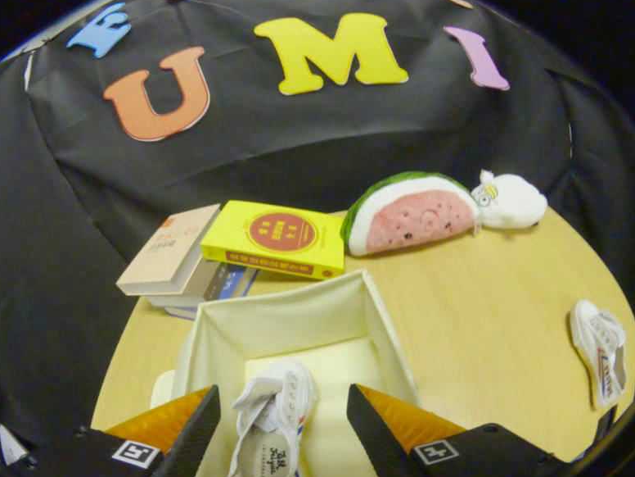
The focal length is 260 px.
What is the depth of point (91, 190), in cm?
64.2
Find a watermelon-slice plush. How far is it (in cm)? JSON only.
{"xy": [418, 208], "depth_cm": 41.7}
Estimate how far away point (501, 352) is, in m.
0.270
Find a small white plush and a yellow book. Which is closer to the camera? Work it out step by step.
Small white plush: at (506, 206), depth ≈ 39.4 cm
Yellow book: at (262, 235), depth ≈ 47.4 cm
Compare the depths: 39.4 < 47.4
Answer: small white plush
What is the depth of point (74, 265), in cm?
61.5
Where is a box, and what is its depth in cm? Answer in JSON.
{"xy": [320, 323], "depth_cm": 30.3}
